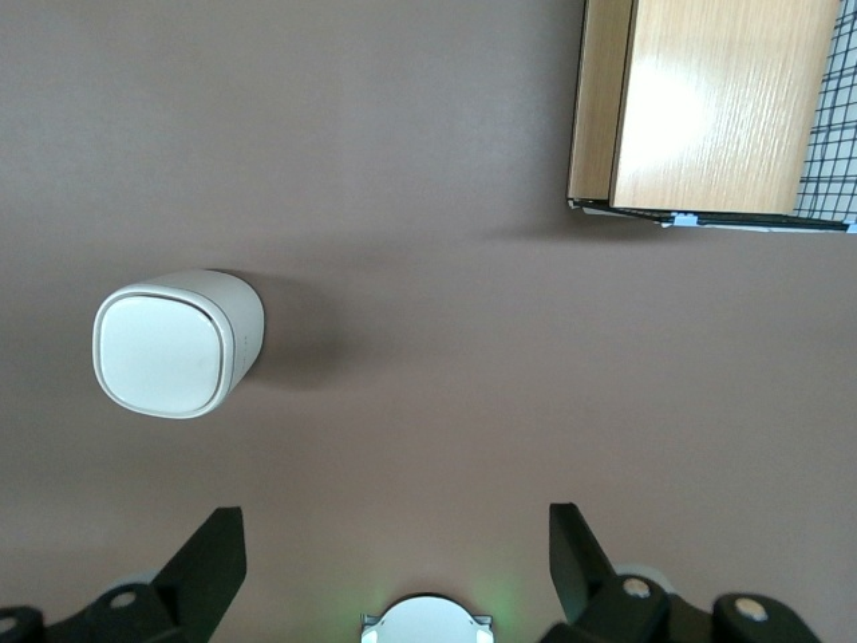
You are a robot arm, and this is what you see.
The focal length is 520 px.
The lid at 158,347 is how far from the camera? About 482 millimetres
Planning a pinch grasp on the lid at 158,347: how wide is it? About 121 millimetres
